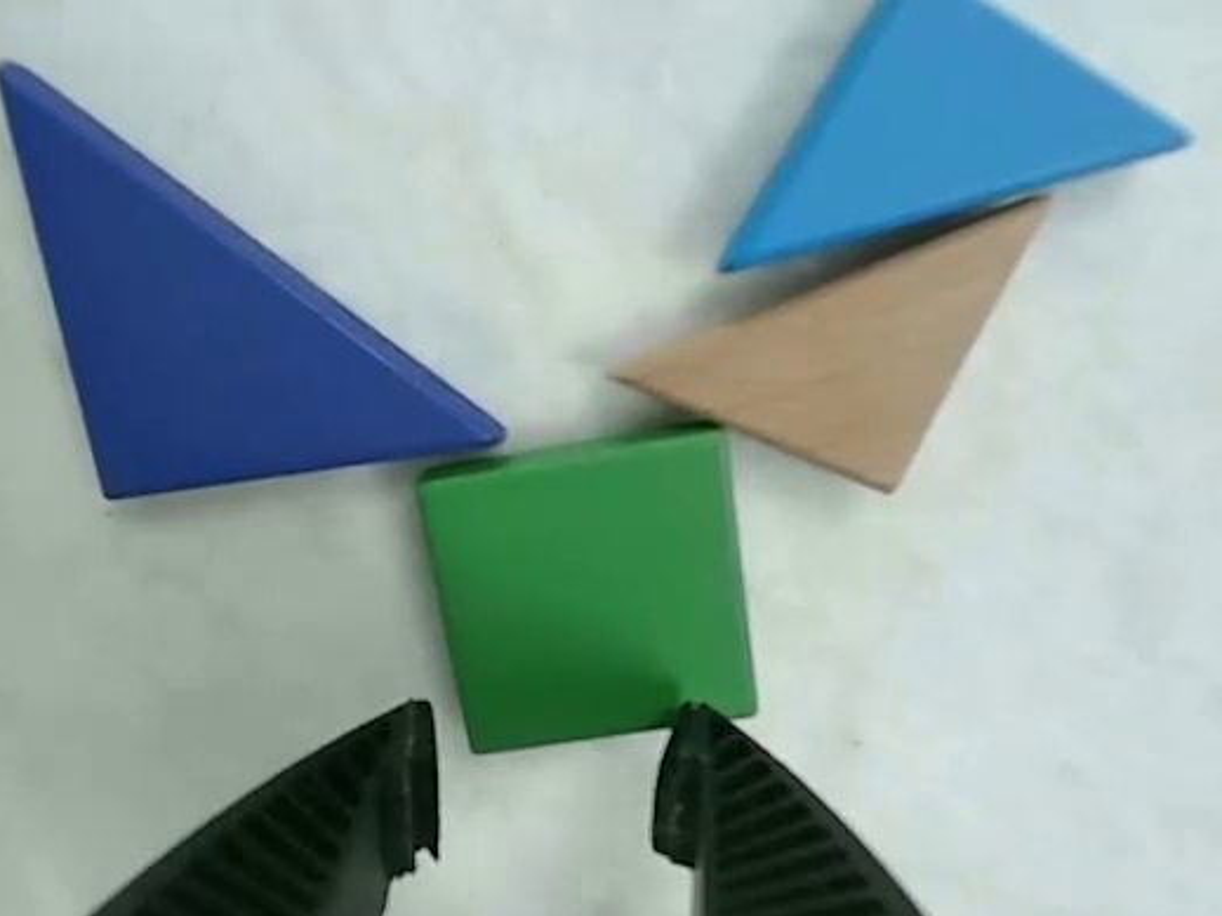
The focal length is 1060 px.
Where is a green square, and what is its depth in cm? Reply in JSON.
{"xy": [587, 592], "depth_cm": 12.2}
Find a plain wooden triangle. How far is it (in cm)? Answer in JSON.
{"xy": [858, 342], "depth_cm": 11.2}
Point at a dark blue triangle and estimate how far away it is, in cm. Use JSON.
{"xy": [198, 319], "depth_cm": 11.6}
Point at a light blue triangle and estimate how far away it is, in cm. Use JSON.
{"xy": [952, 121], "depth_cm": 10.3}
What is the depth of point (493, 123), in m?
0.116
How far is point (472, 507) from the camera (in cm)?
12.0
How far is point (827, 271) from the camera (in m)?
0.118
